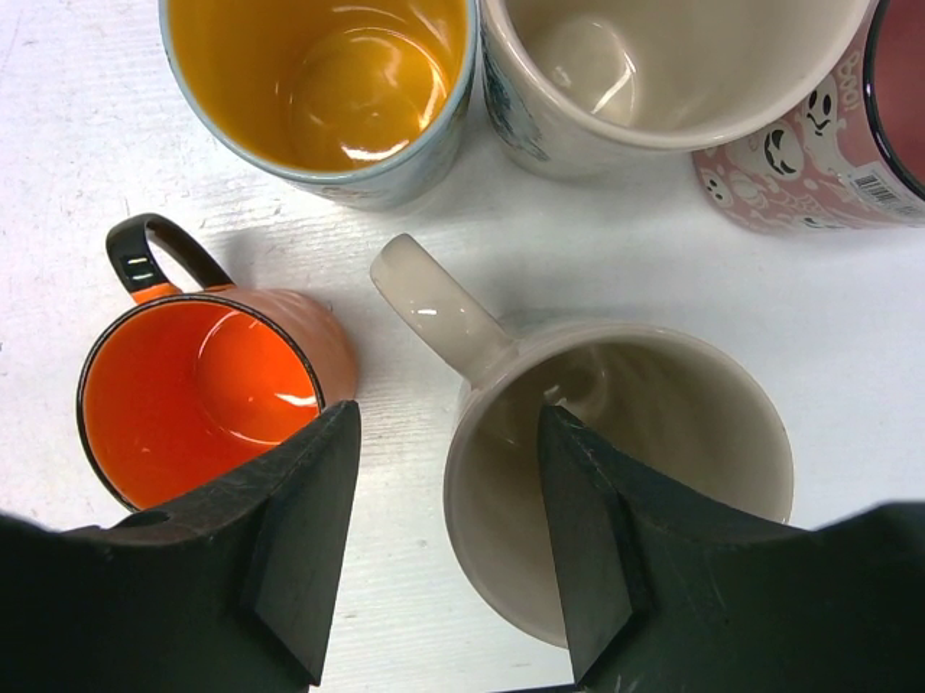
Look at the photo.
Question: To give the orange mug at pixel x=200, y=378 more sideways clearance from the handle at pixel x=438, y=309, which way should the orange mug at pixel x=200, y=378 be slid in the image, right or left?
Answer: left

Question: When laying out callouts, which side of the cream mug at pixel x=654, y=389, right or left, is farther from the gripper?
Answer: right

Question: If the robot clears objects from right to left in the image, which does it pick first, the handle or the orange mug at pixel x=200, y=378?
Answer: the handle

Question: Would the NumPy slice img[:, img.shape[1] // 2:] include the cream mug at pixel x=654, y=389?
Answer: yes

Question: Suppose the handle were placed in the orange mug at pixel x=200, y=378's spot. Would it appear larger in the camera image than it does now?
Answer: no

